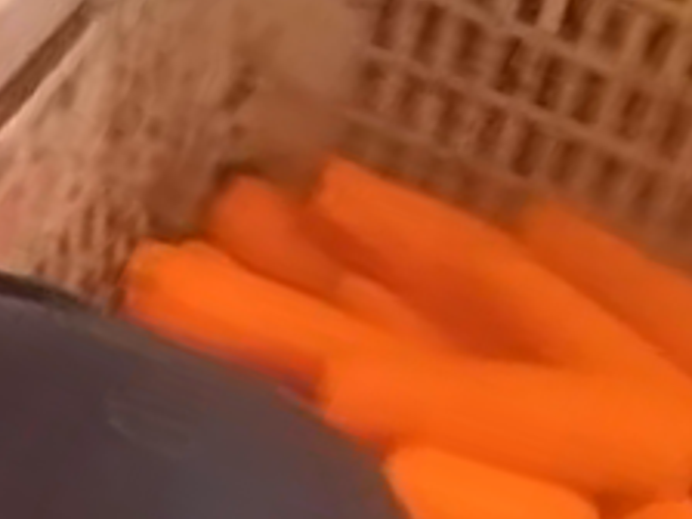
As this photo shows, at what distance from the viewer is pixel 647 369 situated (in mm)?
742

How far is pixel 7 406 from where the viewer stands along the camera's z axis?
28.4 cm

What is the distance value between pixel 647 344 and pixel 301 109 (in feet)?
0.511

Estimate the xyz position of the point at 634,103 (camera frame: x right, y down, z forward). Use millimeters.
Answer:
(97, -52, 746)

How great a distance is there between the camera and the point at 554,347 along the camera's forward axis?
29.32 inches

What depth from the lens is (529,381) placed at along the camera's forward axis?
2.421ft

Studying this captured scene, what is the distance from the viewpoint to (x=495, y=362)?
29.20 inches

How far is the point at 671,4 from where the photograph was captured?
70.7 centimetres

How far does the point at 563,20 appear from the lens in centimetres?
73.0

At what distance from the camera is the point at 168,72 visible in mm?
731

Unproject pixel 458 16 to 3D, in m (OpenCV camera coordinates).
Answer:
(0.038, -0.082, 0.748)

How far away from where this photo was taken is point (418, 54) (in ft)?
2.514

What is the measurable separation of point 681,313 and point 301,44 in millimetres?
164

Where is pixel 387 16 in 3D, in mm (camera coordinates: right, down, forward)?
(14, -83, 761)
